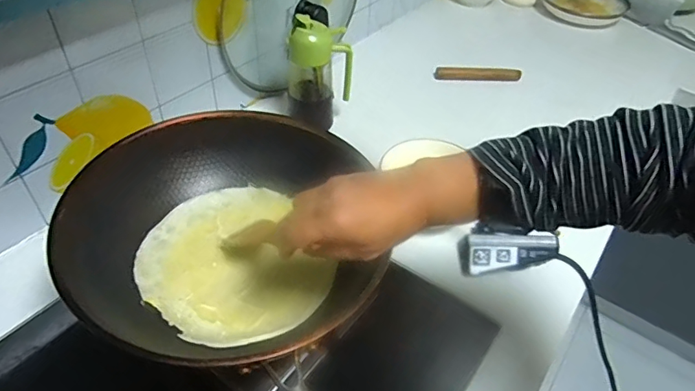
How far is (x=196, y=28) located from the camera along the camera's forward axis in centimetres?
68.6

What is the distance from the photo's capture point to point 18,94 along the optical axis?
52.9 centimetres

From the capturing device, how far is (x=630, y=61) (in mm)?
1144

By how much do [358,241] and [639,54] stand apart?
1088 mm

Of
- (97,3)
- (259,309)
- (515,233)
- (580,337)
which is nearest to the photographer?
(515,233)

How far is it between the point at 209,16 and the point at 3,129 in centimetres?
30.2

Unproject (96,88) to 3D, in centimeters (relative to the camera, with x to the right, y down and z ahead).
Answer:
(-31.5, -13.4, 60.6)

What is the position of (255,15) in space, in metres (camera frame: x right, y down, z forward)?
(-0.145, -0.283, 0.758)

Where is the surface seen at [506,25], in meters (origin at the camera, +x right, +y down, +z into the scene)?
(0.400, -0.427, 1.215)

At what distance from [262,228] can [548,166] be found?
0.283 m

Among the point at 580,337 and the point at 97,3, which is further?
the point at 580,337

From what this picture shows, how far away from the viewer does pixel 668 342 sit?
1401 millimetres

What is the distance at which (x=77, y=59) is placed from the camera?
0.569 metres

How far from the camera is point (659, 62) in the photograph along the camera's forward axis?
1.114 meters

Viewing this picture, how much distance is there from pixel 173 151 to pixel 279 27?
1.152ft

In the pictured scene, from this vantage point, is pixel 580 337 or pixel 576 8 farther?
pixel 580 337

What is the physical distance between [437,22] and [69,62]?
92.6 cm

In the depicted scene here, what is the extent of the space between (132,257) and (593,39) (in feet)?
3.708

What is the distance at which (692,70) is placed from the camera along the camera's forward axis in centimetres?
108.5

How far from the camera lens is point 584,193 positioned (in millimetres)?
333

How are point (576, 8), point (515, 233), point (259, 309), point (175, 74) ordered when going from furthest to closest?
point (576, 8)
point (175, 74)
point (259, 309)
point (515, 233)

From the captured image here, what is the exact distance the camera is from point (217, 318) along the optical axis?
469mm

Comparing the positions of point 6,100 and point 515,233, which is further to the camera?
point 6,100
